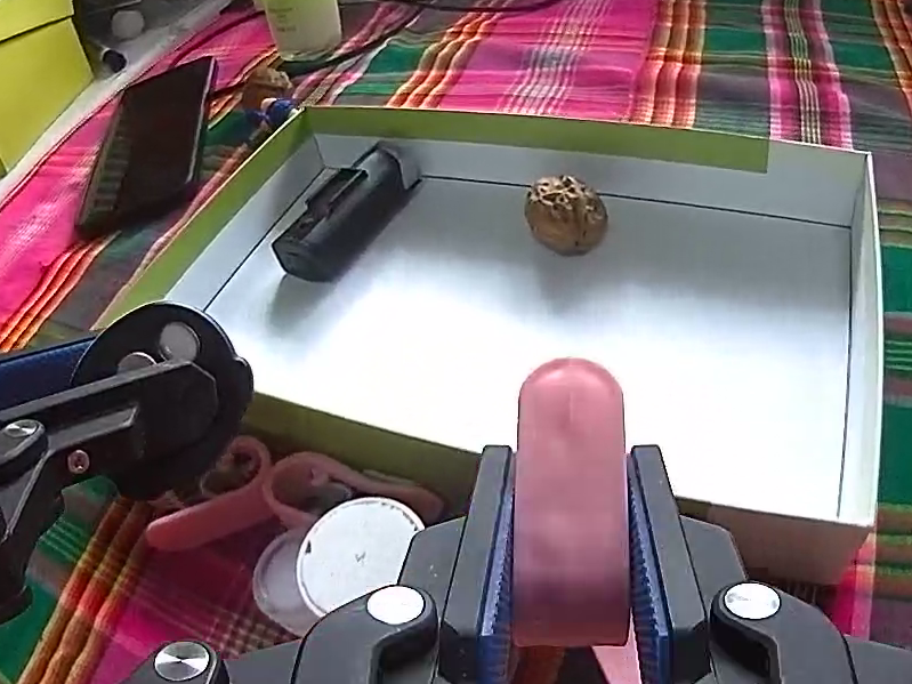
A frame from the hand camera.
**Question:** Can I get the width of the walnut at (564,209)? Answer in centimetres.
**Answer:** 3.1 centimetres or so.

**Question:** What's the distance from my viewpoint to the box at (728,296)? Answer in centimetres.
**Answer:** I'd estimate 23.5 centimetres.

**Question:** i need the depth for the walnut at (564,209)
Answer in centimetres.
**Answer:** About 24.3 centimetres.

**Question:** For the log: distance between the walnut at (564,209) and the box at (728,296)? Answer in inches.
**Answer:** Estimated: 2.5 inches.

